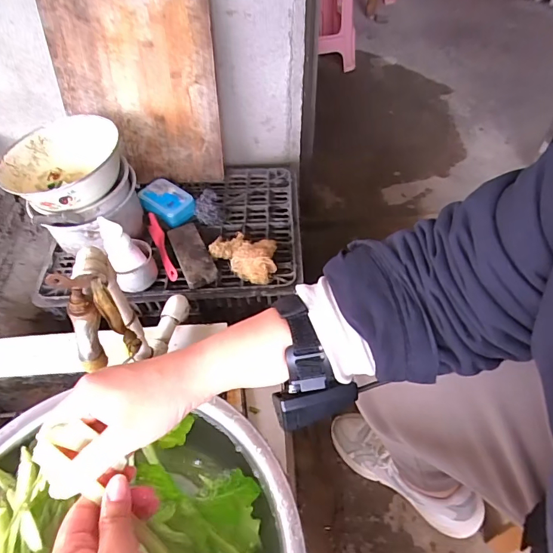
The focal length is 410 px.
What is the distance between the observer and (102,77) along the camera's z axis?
2.555 feet

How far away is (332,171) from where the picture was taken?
4.729ft

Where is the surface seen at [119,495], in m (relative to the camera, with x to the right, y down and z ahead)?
(-0.111, 0.154, 0.289)

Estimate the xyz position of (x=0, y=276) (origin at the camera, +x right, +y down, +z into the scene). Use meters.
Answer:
(-0.663, 0.000, 0.975)

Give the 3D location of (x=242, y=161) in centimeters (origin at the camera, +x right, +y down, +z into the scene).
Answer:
(-8.8, -29.6, 105.4)

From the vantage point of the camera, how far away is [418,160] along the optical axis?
1451 millimetres

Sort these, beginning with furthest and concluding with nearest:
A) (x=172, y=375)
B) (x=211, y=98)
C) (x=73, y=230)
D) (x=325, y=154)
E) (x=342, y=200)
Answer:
(x=325, y=154) → (x=342, y=200) → (x=211, y=98) → (x=73, y=230) → (x=172, y=375)

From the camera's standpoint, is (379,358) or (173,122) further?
(173,122)

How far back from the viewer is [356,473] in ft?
2.563

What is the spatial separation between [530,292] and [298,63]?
820mm

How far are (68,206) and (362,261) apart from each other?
0.528m

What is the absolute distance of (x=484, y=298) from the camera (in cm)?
28.1

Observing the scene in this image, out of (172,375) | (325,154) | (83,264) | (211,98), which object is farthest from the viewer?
(325,154)

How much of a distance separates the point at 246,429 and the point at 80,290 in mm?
227

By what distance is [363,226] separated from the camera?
122.2 cm

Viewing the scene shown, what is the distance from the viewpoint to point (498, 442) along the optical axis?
0.368 metres

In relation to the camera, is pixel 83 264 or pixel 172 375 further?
pixel 83 264

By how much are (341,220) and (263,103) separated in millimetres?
419

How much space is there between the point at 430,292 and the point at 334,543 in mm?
610

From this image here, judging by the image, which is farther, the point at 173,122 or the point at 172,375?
the point at 173,122

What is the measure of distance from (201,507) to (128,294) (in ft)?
1.304

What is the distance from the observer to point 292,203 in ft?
2.916

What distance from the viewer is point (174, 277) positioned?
74.6cm
